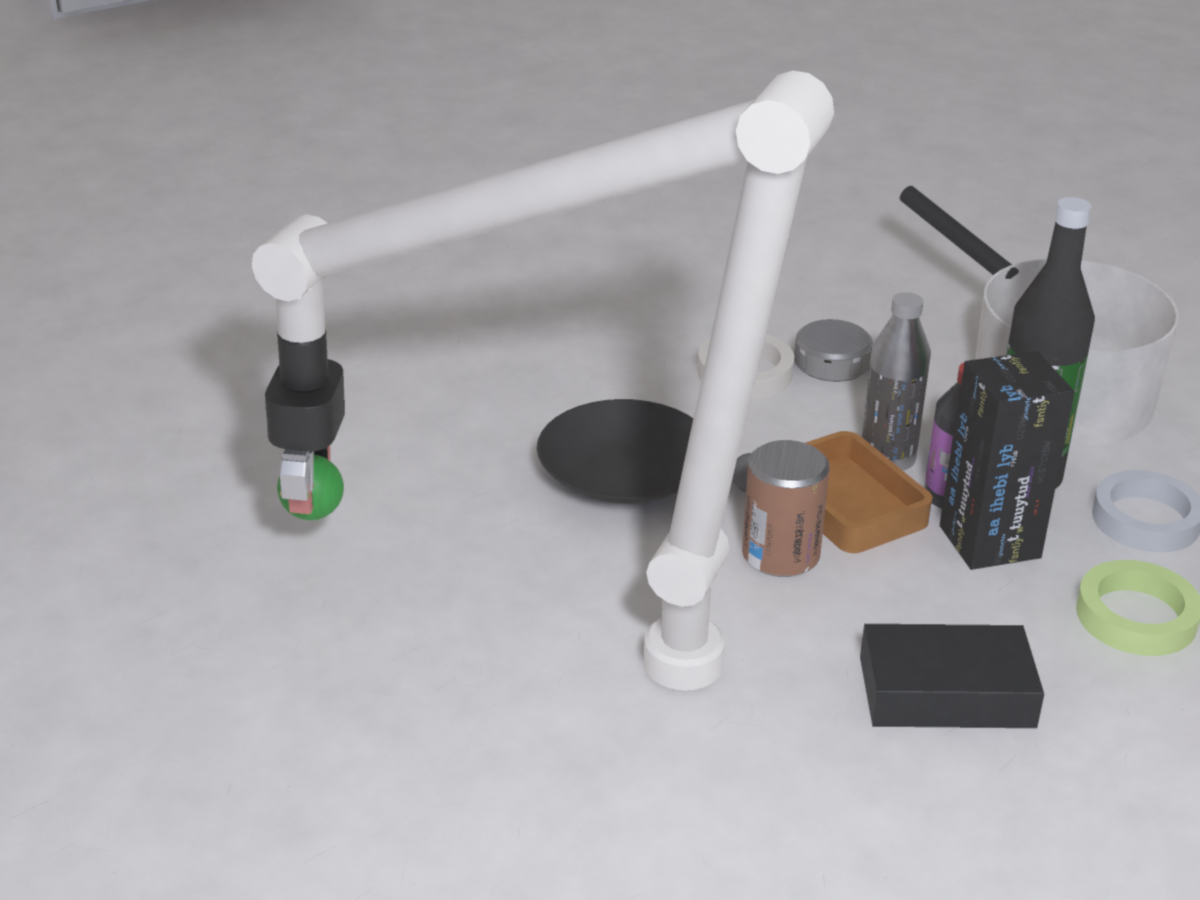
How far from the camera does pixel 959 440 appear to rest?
5.199ft

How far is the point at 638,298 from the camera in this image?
79.66 inches

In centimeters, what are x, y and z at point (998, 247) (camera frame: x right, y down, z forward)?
(50.0, -25.4, 214.0)

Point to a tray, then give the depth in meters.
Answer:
[868,495], 1.694 meters

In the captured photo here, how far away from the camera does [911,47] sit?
2698 mm

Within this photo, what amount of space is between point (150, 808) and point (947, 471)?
803 mm

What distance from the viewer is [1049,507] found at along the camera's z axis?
1582mm

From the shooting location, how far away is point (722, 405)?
1.298 metres

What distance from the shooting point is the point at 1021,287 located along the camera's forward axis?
1.880 meters

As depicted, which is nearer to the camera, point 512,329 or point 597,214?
point 512,329

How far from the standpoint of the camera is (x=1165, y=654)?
150.5 cm

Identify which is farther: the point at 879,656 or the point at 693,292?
the point at 693,292

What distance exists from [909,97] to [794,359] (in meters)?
0.798

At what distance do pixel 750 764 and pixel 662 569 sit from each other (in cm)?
17.4

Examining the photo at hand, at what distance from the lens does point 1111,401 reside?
68.74 inches

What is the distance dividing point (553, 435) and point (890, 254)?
606 mm

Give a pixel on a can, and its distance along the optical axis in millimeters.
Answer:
(833, 350), 1861 millimeters

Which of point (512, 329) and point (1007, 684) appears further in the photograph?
point (512, 329)

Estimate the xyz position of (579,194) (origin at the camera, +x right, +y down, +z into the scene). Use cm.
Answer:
(-1.5, -18.8, 125.2)
